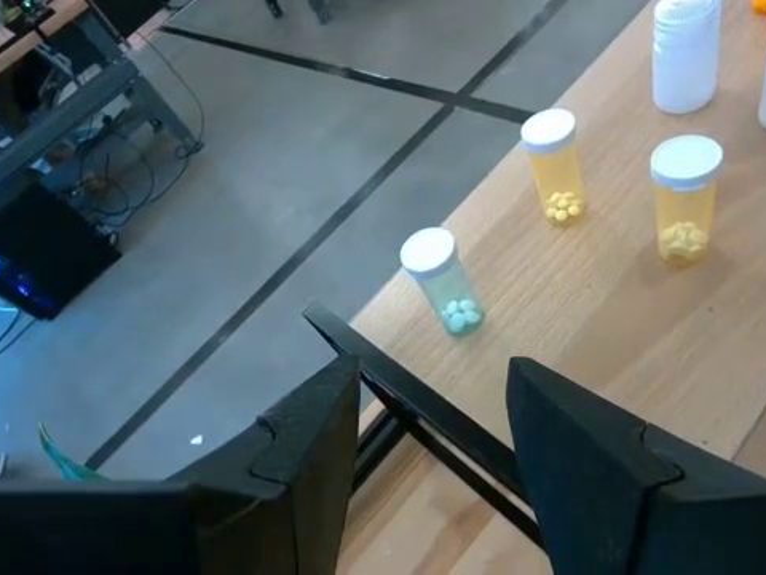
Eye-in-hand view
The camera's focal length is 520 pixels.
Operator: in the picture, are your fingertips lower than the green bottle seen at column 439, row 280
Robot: yes
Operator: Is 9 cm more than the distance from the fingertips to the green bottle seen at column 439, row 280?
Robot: no
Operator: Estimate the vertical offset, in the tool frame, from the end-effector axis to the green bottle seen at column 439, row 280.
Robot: 2.2 cm down
